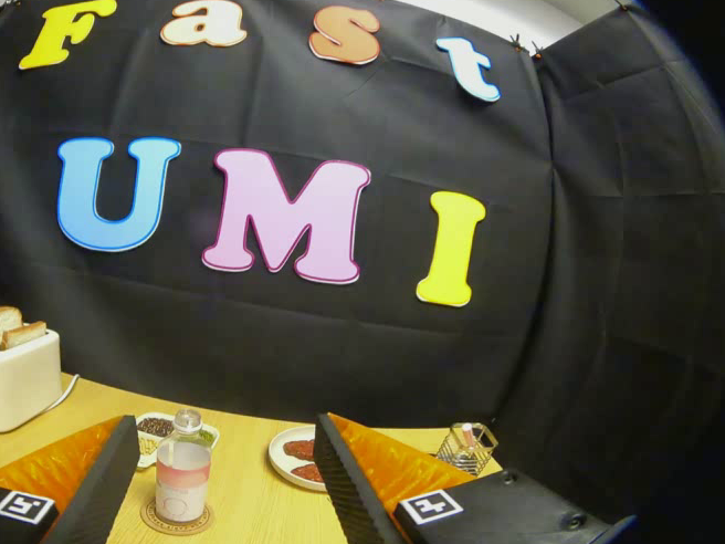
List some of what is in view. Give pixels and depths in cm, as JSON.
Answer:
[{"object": "coaster", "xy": [176, 522], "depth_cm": 26.8}, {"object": "toaster", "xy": [4, 378], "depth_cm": 30.5}, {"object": "bottle", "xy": [182, 479], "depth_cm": 26.2}]

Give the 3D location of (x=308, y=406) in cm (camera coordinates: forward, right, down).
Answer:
(76.4, -10.3, 34.7)

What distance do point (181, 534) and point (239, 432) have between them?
276mm

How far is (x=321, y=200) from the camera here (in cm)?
75.0

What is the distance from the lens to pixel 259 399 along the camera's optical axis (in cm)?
73.5

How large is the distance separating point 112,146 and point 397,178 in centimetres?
65.8

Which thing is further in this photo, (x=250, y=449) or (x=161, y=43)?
(x=161, y=43)

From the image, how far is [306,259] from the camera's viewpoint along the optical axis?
0.75m

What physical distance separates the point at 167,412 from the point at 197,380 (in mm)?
159

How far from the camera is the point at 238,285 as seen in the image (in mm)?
714

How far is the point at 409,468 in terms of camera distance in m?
0.10

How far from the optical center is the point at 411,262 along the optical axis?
806 millimetres

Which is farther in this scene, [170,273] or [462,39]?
[462,39]

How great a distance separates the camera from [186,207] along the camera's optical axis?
0.68m

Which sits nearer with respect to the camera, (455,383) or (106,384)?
(106,384)

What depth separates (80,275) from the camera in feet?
2.04

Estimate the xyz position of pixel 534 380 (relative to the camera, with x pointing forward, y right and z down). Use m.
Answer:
(0.842, 0.481, 0.310)

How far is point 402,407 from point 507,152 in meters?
0.78
